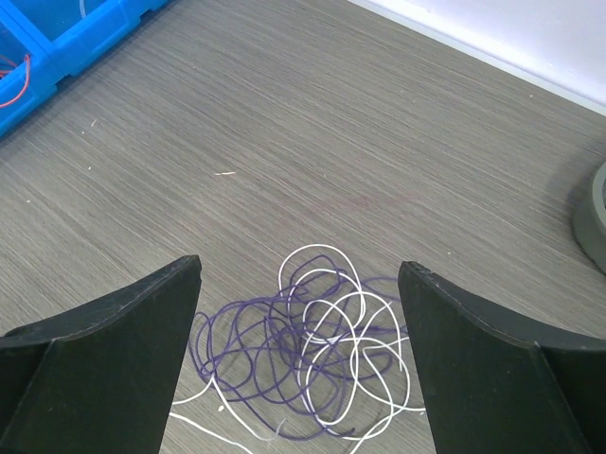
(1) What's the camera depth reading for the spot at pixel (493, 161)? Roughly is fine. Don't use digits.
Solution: four hundred fifteen millimetres
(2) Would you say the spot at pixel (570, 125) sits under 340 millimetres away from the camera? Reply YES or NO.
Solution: NO
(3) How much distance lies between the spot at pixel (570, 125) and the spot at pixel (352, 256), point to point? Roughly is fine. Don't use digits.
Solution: three hundred eleven millimetres
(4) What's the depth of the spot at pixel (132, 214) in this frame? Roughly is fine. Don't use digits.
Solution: three hundred ninety-nine millimetres
